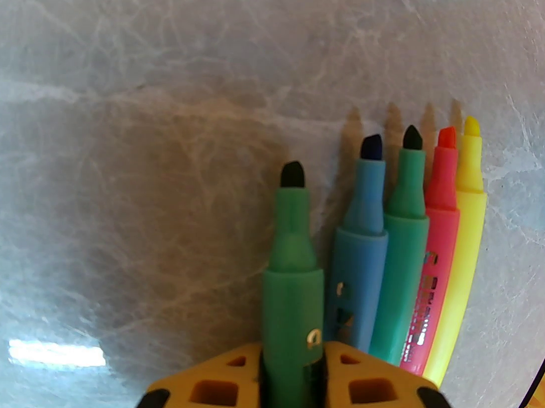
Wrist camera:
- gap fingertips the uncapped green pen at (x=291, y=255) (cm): 3.7
